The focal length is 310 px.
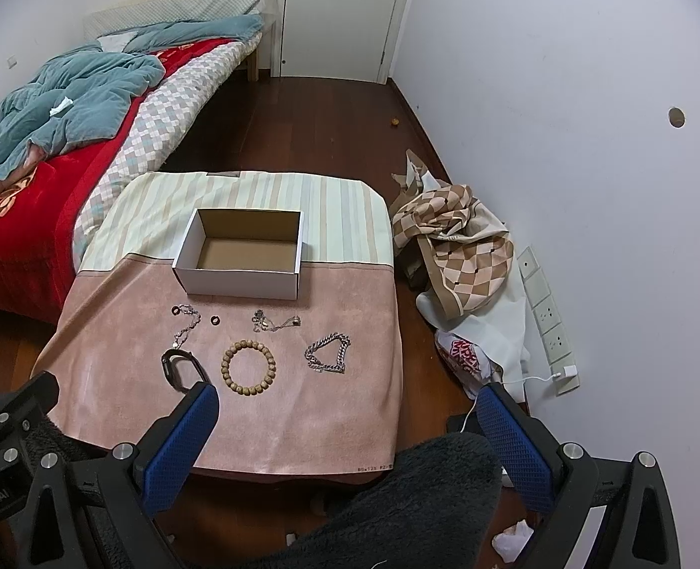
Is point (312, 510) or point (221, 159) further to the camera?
point (221, 159)

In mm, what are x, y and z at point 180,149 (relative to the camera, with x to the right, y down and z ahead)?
(-882, -718, 1325)

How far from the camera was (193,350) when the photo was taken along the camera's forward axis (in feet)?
1.26

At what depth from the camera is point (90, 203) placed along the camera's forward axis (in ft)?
1.50

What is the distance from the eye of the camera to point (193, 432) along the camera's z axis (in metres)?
0.08

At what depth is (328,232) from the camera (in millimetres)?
537

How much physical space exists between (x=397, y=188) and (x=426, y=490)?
1.28 meters

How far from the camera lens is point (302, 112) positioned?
5.446 ft

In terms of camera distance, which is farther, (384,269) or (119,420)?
(384,269)

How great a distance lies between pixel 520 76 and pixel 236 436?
3.942 ft

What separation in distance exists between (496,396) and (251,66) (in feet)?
8.17

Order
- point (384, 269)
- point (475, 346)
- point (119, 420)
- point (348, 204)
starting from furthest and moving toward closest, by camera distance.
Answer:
point (475, 346) → point (348, 204) → point (384, 269) → point (119, 420)

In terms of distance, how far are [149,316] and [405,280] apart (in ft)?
2.70

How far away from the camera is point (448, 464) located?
0.31m

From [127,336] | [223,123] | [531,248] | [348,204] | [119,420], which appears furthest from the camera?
[223,123]

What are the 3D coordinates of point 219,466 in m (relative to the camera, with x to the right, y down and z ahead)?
(-0.161, 0.223, 0.307)

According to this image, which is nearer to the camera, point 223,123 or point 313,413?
point 313,413

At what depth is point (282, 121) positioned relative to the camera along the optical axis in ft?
5.15

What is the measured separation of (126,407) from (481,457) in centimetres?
46.9

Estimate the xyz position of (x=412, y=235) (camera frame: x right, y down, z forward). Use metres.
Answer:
(0.175, -0.138, 0.846)

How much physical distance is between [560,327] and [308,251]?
0.68 m

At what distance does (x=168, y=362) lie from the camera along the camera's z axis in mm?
349

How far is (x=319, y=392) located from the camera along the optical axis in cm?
38.4
